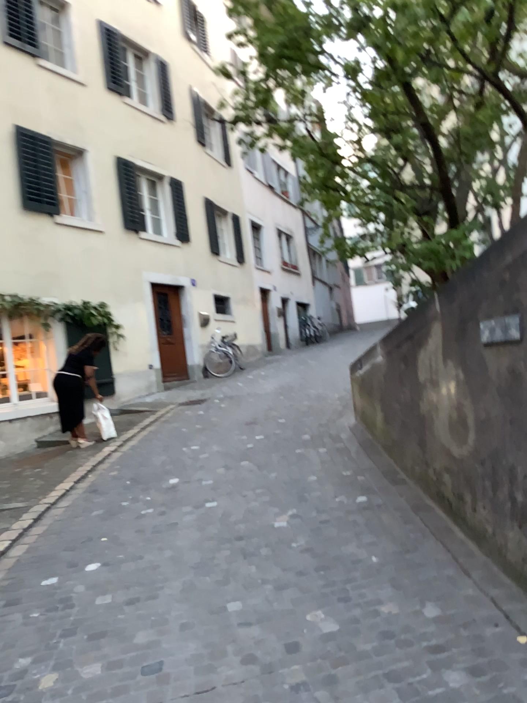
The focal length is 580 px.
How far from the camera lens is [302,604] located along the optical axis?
2.94 metres

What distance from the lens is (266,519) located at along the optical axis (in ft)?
13.6

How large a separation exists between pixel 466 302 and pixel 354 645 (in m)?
1.81

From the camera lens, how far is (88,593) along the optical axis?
3422 millimetres

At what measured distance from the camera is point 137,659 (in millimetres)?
2646

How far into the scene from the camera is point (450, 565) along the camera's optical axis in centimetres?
308

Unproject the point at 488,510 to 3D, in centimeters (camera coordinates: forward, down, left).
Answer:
(307, 88, -120)

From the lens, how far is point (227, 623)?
9.34 ft

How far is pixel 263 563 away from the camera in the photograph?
137 inches

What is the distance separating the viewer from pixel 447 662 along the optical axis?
2.31 meters

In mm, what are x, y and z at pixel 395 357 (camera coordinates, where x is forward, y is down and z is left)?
(4781, 109, -1096)

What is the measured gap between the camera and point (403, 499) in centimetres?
408

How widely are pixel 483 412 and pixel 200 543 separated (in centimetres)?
204

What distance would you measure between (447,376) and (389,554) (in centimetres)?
113

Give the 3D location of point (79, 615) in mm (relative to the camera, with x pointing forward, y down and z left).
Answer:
(3170, 1482, 998)
